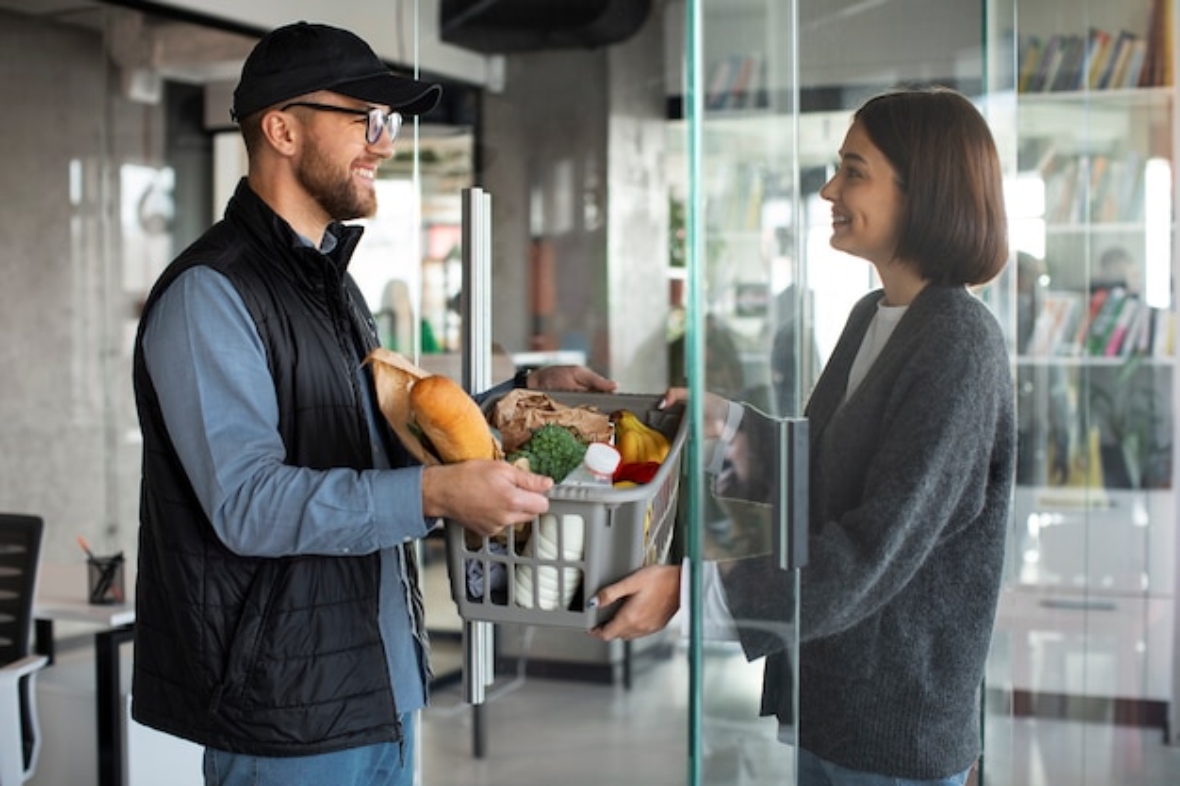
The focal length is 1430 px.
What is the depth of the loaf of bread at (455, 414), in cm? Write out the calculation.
Edge pixels: (428, 375), (483, 460)
Real size: about 10.8 cm
Size in the image = sqrt((483 - 428)^2 + (460 - 375)^2) = 101 px
Depth = focal length * real size / size in the image = 1430 * 10.8 / 101 = 152.9 cm
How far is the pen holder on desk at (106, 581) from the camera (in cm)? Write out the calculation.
Edge pixels: (105, 555), (105, 605)
Real size: about 12.6 cm
Size in the image = 605 - 555 = 50 px
Depth = focal length * real size / size in the image = 1430 * 12.6 / 50 = 360.4 cm
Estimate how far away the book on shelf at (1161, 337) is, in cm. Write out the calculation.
Edge pixels: (1166, 309), (1161, 360)
Real size: about 17.4 cm
Size in the image = sqrt((1166 - 1161)^2 + (360 - 309)^2) = 51 px
Depth = focal length * real size / size in the image = 1430 * 17.4 / 51 = 487.9 cm
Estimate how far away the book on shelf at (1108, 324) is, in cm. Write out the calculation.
Edge pixels: (1119, 287), (1090, 354)
Real size: about 25.1 cm
Size in the image = sqrt((1119 - 1090)^2 + (354 - 287)^2) = 73 px
Depth = focal length * real size / size in the image = 1430 * 25.1 / 73 = 491.7 cm
